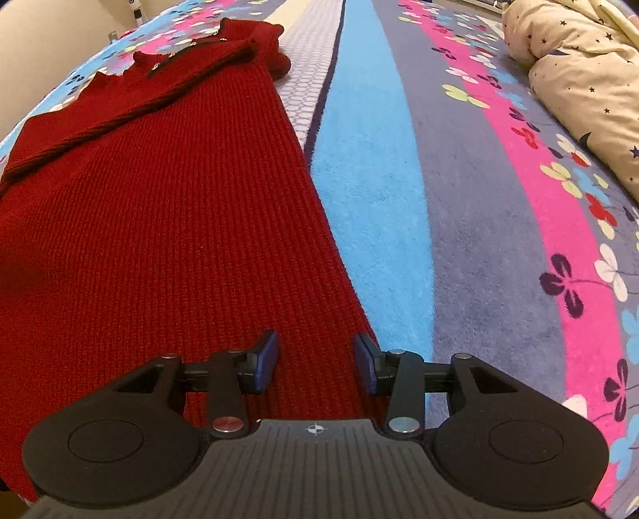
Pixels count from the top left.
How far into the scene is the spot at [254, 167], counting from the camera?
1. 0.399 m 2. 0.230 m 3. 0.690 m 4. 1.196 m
2
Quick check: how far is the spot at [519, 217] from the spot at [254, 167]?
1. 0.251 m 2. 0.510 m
1
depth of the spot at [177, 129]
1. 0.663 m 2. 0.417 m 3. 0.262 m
3
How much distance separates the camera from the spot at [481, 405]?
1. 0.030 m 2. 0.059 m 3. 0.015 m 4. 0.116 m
2
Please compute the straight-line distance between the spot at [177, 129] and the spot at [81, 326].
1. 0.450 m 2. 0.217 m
2
